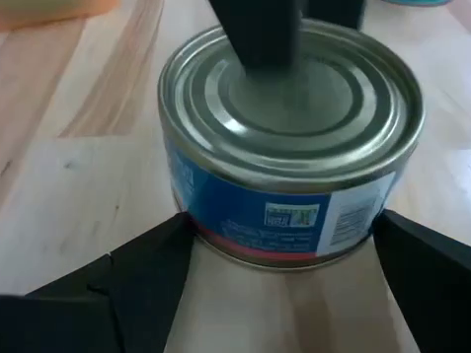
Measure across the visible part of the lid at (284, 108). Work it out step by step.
Actual size ≈ 6.6 cm
Edge pixels: (161, 119), (421, 96)
Size in pixels = √((421 − 161)² + (119 − 96)²) = 261 px
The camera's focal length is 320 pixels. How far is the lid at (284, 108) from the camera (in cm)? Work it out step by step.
Depth = focal length × actual size / size in pixels = 320 × 6.6 / 261 = 8.1 cm
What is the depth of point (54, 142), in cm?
12.4
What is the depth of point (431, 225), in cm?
10.8
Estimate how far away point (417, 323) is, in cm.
8.3
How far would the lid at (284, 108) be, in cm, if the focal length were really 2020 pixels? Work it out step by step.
Depth = focal length × actual size / size in pixels = 2020 × 6.6 / 261 = 51.1 cm
